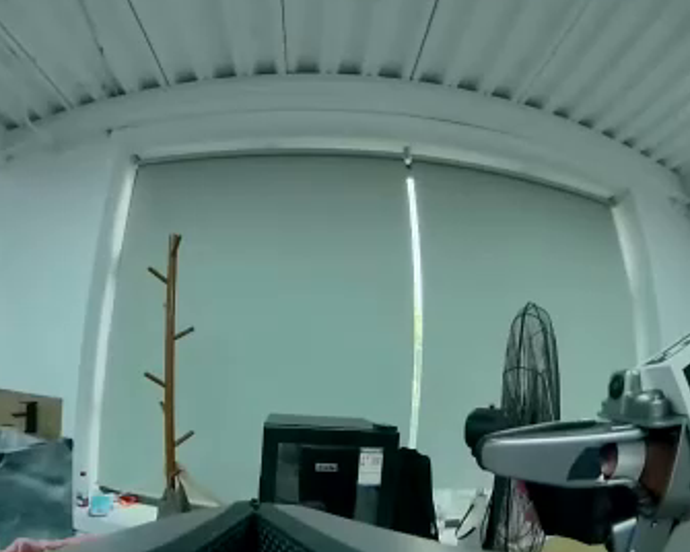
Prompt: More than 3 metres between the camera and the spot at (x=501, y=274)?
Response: No.

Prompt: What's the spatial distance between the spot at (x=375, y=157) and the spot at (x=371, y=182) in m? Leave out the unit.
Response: 0.19

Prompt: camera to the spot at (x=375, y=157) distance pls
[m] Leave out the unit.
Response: 1.98

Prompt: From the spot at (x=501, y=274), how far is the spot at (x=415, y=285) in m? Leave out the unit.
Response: 0.56

